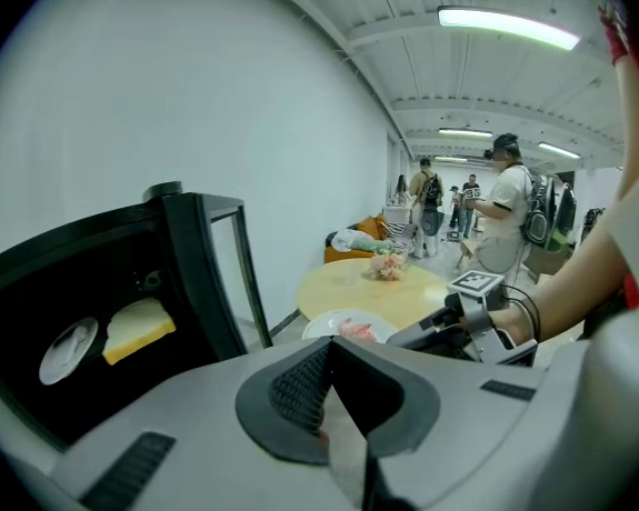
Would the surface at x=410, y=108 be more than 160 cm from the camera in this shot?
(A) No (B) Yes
B
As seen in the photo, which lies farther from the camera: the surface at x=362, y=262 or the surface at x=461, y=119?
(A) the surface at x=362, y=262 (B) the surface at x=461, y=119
B
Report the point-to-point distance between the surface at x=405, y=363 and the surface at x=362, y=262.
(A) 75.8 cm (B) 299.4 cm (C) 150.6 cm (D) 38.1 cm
A
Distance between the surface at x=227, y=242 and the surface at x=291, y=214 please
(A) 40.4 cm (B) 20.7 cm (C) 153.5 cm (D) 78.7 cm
D
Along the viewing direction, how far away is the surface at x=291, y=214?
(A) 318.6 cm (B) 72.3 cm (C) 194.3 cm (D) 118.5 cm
D
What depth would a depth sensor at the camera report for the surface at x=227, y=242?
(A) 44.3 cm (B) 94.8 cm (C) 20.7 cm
A
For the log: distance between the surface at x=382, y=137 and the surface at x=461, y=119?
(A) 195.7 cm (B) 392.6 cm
A
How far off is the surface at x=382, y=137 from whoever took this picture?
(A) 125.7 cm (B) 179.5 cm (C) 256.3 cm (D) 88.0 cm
C
